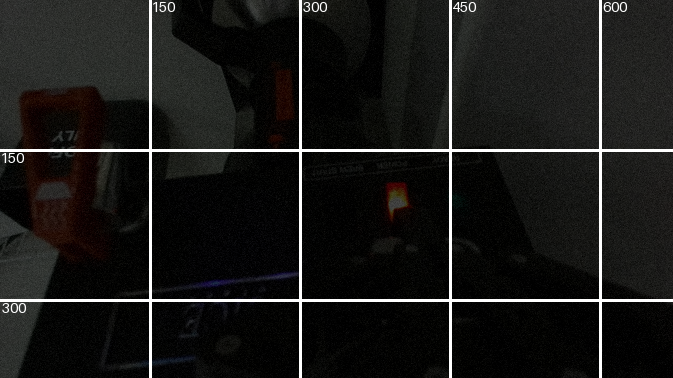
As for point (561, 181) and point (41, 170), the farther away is point (561, 181).
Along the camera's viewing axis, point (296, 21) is 348 mm out.
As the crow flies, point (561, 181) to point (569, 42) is 88 mm.
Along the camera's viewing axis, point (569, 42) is 231 mm out.
